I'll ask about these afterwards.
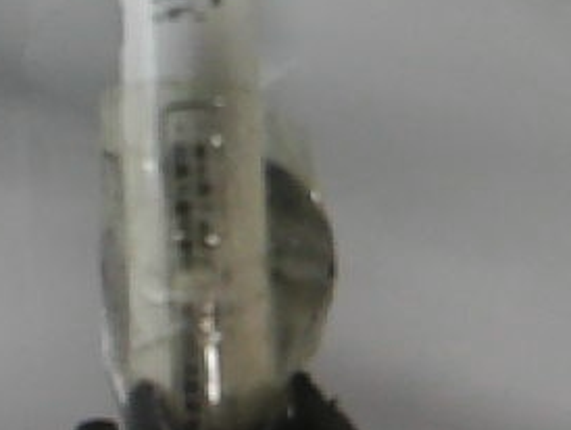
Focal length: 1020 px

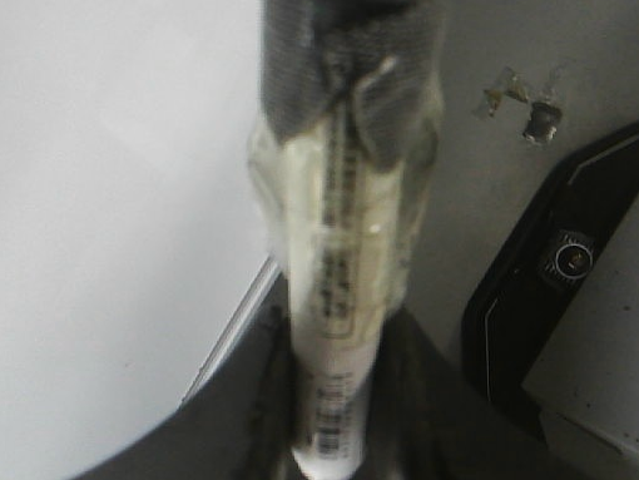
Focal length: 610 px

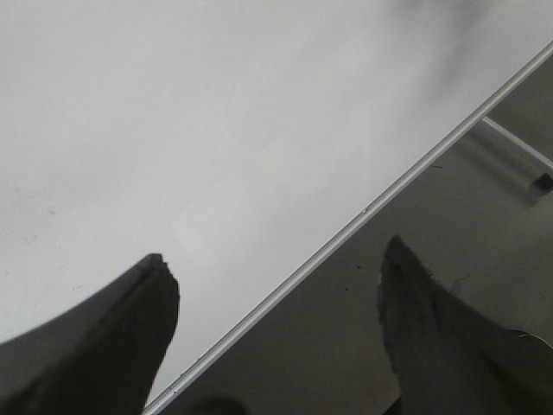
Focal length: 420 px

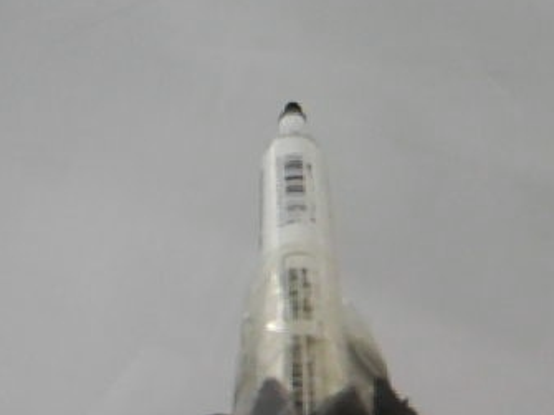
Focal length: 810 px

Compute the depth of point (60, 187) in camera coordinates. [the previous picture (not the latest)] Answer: Close to 32.0cm.
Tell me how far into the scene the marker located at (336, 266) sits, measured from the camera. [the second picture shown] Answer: Its depth is about 9.2cm.
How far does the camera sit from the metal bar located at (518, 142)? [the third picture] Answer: Roughly 115.0cm from the viewpoint.
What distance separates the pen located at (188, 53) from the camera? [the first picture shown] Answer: It's 10.7cm away.
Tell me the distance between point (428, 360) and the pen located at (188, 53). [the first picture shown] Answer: About 10.1cm apart.
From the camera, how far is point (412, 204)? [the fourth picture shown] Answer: Around 32.4cm.
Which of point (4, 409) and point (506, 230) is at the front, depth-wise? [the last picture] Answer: Point (506, 230) is in front.
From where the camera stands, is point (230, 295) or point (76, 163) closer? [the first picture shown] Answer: It looks like point (230, 295) is nearer.
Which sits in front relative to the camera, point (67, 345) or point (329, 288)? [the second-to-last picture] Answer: It looks like point (67, 345) is nearer.
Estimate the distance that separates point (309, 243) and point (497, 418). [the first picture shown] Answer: About 8.7cm, straight-line.
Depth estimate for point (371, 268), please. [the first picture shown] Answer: Roughly 17.9cm.
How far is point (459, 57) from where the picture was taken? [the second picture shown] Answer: Looks like 104.7cm.
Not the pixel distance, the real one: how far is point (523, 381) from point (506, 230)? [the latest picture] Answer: That's roughly 6.2cm.
